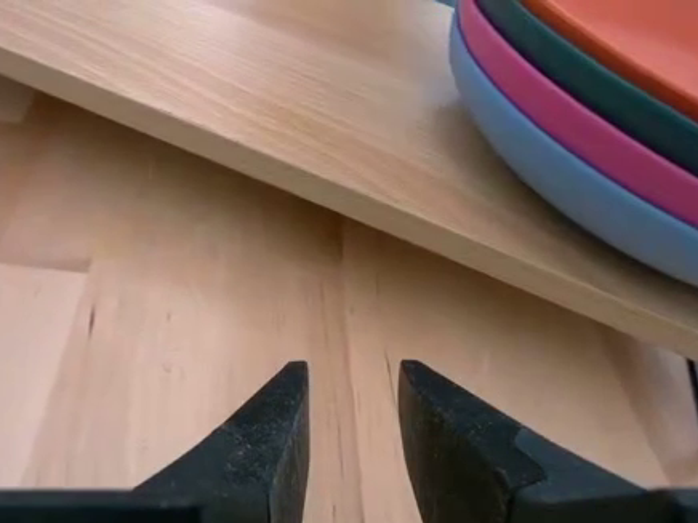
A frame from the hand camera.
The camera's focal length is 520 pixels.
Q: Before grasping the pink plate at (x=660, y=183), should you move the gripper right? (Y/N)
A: Y
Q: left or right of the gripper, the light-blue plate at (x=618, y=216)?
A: right
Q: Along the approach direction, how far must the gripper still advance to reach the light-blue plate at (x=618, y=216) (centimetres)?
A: 5 centimetres
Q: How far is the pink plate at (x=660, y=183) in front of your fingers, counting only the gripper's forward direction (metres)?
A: 0.04 metres
